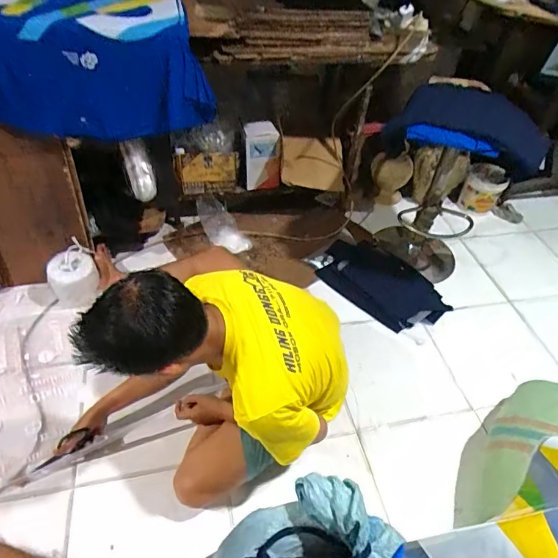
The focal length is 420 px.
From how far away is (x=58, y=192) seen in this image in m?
1.47

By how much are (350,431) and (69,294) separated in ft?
3.56

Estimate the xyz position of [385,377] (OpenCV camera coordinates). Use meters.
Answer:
(0.365, 0.337, 1.444)

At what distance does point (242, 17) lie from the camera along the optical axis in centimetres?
138.6

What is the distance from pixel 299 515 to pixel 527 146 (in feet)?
4.75

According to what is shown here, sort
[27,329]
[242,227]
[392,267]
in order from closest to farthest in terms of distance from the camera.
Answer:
1. [27,329]
2. [392,267]
3. [242,227]

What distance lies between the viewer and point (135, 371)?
769 mm

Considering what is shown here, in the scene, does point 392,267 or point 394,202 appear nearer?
point 392,267

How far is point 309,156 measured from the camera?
1880 millimetres

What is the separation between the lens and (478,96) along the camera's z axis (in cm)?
145.2

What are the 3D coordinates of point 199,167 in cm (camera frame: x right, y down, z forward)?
(-32.8, -46.2, 175.1)

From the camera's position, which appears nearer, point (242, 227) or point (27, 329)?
point (27, 329)

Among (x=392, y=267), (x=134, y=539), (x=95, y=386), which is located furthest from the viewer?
(x=392, y=267)

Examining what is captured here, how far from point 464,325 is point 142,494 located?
126.2 centimetres

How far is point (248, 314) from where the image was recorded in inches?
36.38

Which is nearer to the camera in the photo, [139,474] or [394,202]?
[139,474]

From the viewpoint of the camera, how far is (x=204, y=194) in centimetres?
188.7

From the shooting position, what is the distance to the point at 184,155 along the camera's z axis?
1736 mm

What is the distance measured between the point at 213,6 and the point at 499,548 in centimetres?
150.4

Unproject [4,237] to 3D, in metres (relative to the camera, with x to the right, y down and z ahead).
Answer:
(-0.966, -0.147, 1.485)

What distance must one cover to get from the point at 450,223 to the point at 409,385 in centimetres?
69.5

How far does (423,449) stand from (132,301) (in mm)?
1034

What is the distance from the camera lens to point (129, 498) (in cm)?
113.7
